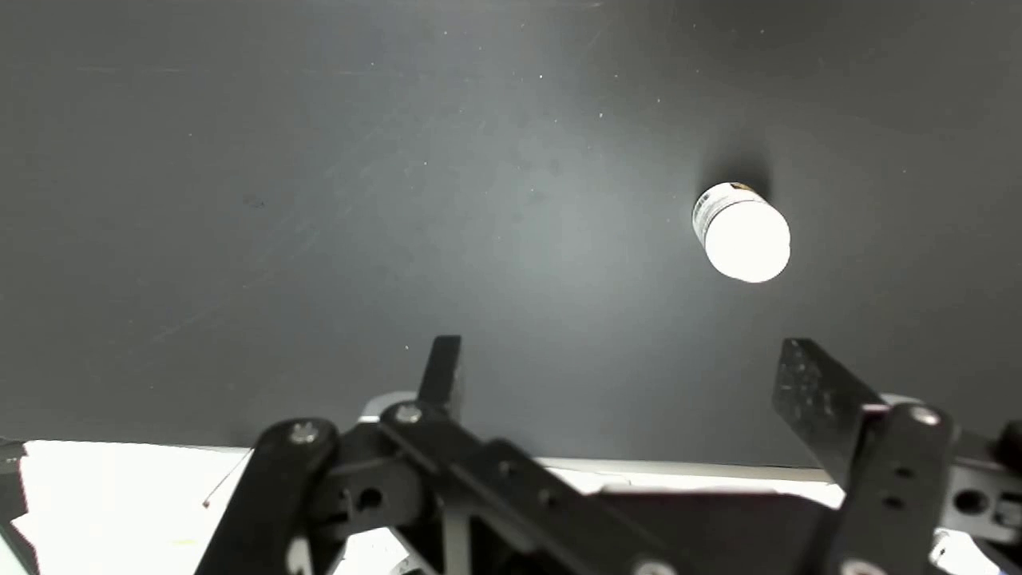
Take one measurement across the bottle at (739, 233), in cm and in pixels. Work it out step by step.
Physical size ≈ 5.6 cm
Edges: (711, 262), (770, 203)
Size in pixels = √((770 - 711)² + (262 - 203)²) = 83 px
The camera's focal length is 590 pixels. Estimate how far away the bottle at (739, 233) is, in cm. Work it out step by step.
Depth = focal length · physical size / size in pixels = 590 · 5.6 / 83 = 39.8 cm
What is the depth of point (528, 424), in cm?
60.3
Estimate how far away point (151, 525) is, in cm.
72.1
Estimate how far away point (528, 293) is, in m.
0.541
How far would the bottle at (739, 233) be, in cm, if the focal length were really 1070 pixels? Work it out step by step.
Depth = focal length · physical size / size in pixels = 1070 · 5.6 / 83 = 72.2 cm
